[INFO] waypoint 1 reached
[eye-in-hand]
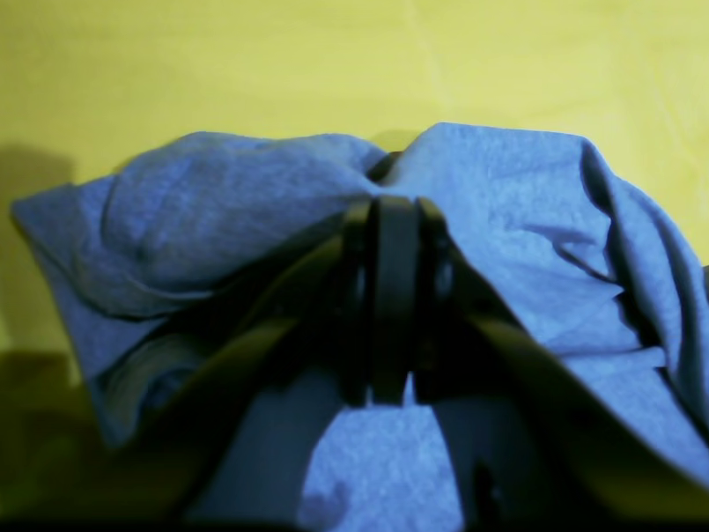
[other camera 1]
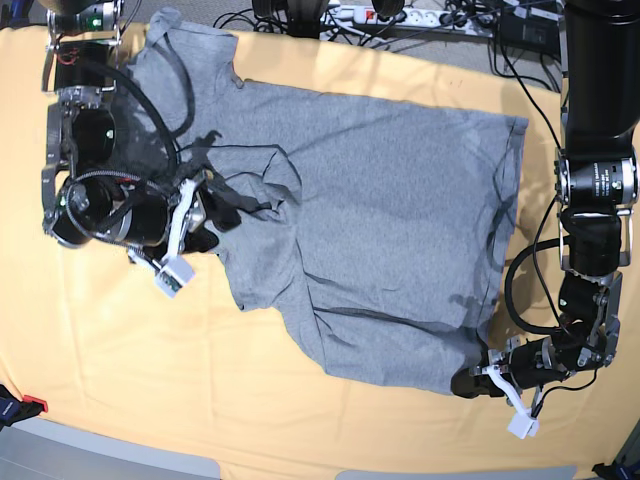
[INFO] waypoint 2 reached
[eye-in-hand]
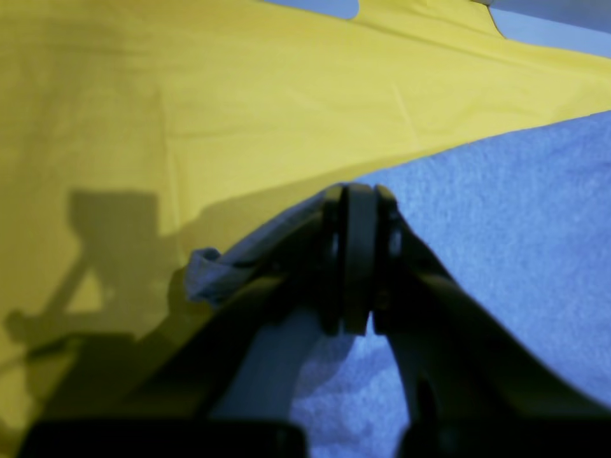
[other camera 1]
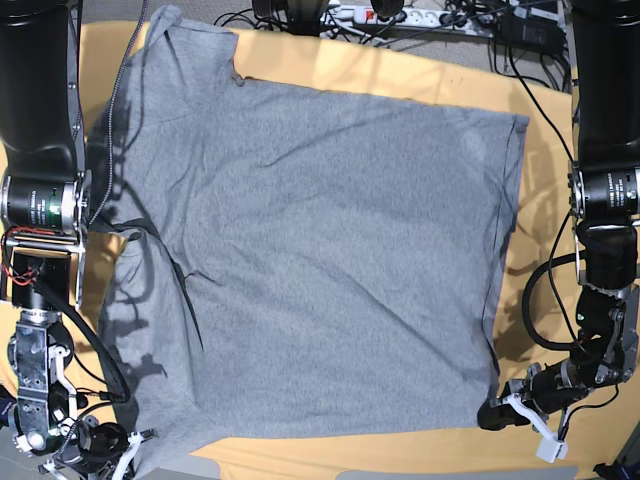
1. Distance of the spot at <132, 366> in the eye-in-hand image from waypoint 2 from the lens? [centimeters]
~21.5 cm
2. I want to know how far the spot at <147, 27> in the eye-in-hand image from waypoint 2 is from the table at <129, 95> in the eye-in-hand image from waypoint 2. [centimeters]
~6.9 cm
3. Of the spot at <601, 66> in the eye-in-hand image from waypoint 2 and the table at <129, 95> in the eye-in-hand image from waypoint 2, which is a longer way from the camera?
the spot at <601, 66> in the eye-in-hand image from waypoint 2
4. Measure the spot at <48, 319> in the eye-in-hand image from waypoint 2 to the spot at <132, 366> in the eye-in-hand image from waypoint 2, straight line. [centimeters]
~5.4 cm
